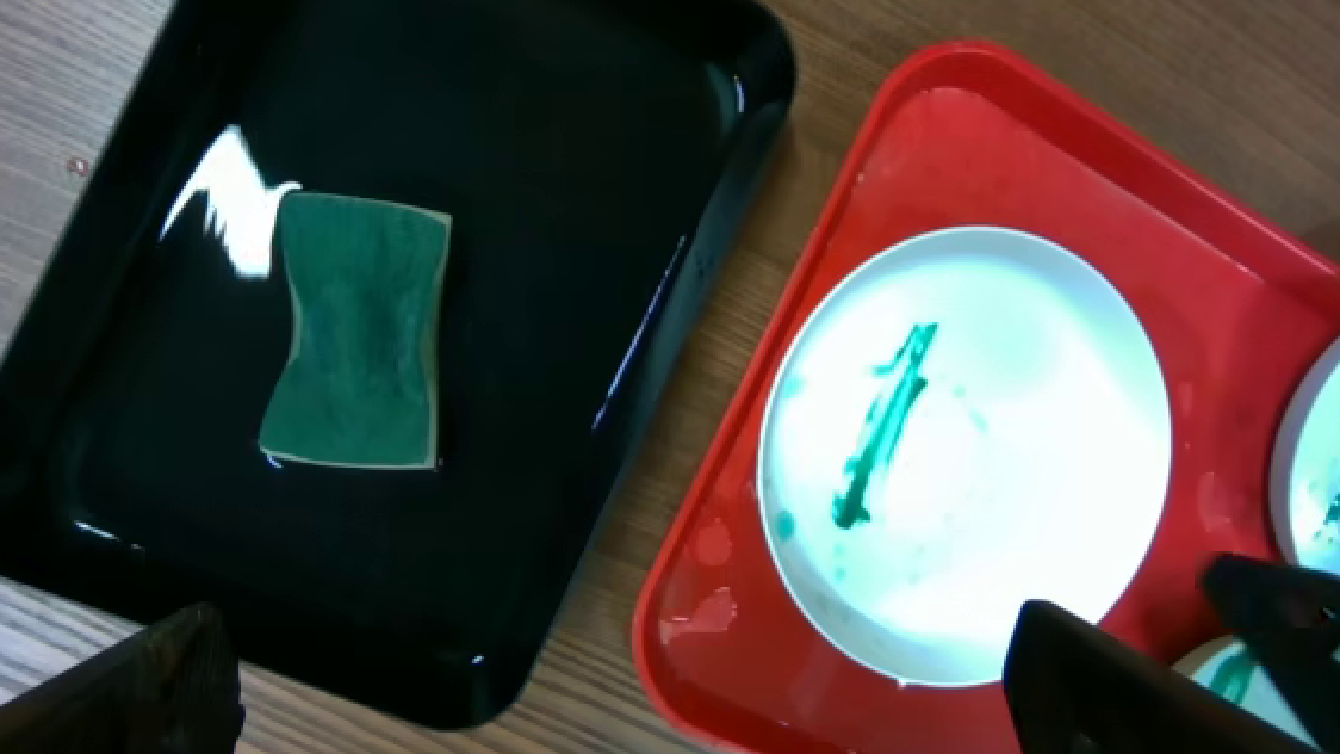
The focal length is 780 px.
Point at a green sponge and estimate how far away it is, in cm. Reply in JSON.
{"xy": [356, 330], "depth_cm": 25.6}
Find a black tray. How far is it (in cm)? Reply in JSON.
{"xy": [575, 132], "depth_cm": 29.2}
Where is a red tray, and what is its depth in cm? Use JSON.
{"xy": [718, 633], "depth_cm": 31.5}
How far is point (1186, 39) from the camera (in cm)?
34.3
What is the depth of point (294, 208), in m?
0.245
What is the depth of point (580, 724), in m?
0.306
